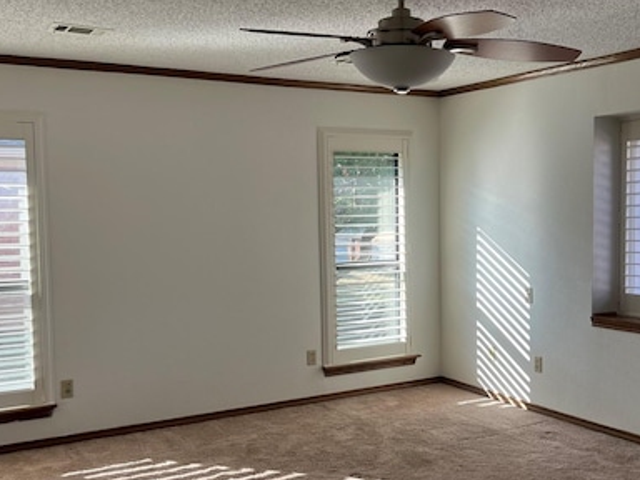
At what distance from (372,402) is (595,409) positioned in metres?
1.58

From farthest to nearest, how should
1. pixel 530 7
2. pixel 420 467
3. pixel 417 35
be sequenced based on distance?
pixel 420 467
pixel 530 7
pixel 417 35

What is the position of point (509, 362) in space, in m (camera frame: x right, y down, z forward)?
(1.35, 0.87, 5.64)

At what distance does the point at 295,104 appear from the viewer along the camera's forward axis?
18.7ft

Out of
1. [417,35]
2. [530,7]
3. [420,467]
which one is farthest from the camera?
[420,467]

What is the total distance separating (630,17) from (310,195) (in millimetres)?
2615

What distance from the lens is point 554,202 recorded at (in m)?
5.21

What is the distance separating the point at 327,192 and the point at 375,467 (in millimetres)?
2160

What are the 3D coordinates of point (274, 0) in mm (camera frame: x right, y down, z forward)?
(-198, -1053, 3596)

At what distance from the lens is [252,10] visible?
377cm

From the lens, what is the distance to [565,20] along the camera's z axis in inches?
154

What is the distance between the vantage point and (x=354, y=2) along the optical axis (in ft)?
11.8

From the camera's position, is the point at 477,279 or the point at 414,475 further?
the point at 477,279

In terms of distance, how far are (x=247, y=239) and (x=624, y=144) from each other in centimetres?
255

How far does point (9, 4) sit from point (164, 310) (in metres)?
2.23

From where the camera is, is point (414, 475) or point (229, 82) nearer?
point (414, 475)

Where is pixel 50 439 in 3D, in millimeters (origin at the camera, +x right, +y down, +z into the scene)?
(-1610, 1199, 4987)

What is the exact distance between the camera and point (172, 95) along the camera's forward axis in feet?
17.4

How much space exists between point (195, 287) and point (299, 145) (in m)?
1.23

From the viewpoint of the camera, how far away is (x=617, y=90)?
4.70m

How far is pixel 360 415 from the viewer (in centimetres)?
540

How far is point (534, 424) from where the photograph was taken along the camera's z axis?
16.6ft
